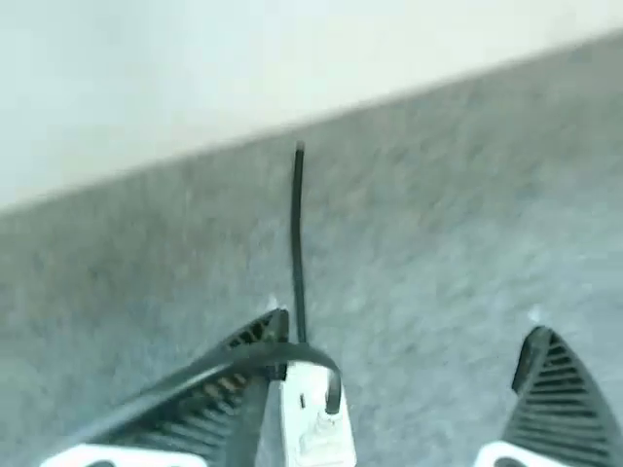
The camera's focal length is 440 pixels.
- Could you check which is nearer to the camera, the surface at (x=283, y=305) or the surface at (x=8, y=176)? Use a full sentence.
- Of the surface at (x=283, y=305) and the surface at (x=8, y=176), the camera is closer to the surface at (x=283, y=305).
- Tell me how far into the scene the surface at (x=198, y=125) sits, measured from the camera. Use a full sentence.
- The surface at (x=198, y=125) sits 28 centimeters from the camera.
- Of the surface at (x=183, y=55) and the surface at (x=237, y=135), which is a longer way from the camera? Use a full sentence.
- Depth comparison of the surface at (x=183, y=55) and the surface at (x=237, y=135): the farther is the surface at (x=237, y=135).
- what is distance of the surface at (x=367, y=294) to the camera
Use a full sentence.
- The scene depth at the surface at (x=367, y=294) is 24 centimeters.
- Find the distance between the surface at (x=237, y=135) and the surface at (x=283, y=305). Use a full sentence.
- The actual distance between the surface at (x=237, y=135) and the surface at (x=283, y=305) is close to 12 centimeters.
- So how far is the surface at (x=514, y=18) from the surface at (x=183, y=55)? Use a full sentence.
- The actual distance between the surface at (x=514, y=18) and the surface at (x=183, y=55) is close to 19 centimeters.
